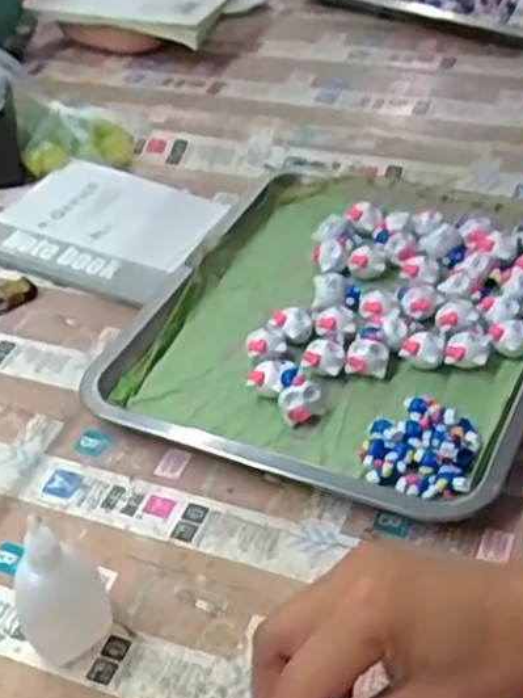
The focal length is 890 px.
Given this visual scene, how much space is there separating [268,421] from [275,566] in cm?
11.0

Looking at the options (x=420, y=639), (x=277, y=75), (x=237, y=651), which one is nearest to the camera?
(x=420, y=639)

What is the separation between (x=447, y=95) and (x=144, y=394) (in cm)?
38.0

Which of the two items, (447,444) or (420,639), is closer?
(420,639)

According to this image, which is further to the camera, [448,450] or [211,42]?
[211,42]

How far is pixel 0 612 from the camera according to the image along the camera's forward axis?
444 mm

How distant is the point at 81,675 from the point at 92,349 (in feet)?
0.838

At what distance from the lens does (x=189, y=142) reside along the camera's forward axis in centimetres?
78.0

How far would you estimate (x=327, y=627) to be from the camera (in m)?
0.300

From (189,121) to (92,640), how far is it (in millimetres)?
491

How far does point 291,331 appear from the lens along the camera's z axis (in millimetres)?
585

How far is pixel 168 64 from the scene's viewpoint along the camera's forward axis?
0.850 meters

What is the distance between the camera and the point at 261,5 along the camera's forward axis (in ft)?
3.049

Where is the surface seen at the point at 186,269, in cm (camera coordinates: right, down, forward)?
(-5.2, -5.1, 62.8)

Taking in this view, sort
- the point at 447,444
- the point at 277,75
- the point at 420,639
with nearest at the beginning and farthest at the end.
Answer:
the point at 420,639, the point at 447,444, the point at 277,75

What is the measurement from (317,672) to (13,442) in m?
0.307

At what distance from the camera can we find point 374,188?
2.242 ft

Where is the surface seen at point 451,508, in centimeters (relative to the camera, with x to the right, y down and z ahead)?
(9.9, 8.4, 45.9)

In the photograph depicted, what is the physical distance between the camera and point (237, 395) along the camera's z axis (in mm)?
565

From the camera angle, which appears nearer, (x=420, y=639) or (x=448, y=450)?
(x=420, y=639)

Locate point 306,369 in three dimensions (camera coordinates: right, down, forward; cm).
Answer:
(2.7, 1.4, 55.3)

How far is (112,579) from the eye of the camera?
0.463m

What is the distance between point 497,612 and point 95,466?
0.966 ft
